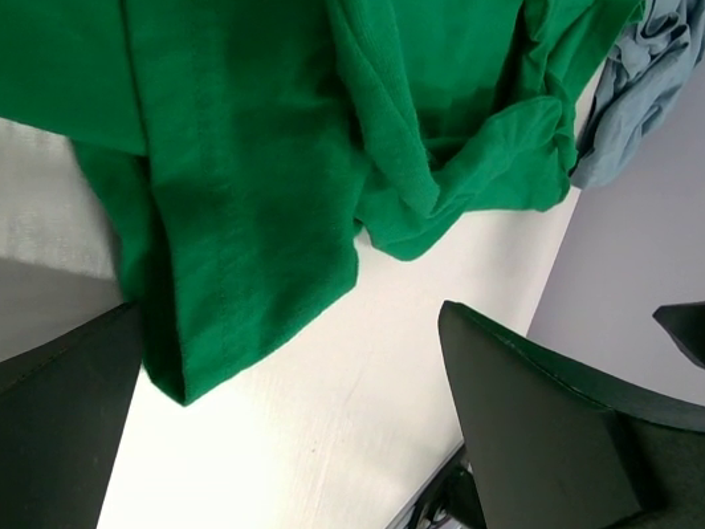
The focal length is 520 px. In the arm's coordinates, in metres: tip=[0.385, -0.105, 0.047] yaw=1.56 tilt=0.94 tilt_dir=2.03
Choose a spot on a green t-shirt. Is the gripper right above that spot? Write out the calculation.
Green t-shirt: at (268, 93)
Going straight down, the gripper lands at: (257, 297)
Gap right in the image ≈ 0.009 m
Gap up in the image ≈ 0.058 m
Image right, in the arm's axes = (cos(yaw), sin(yaw)) = (cos(1.56), sin(1.56)) = (0.011, 1.000)
Image up, in the arm's axes = (-sin(yaw), cos(yaw)) = (-1.000, 0.011)
Move = gap right * image right + gap up * image up = 0.009 * (0.011, 1.000) + 0.058 * (-1.000, 0.011) = (-0.058, 0.010) m
New position = tip + move = (0.385, -0.105) + (-0.058, 0.010) = (0.327, -0.095) m
Distance to move = sqrt((-0.058)^2 + 0.010^2) = 0.059 m
Lined up (within 0.02 m)? 0.059 >= 0.02, so no
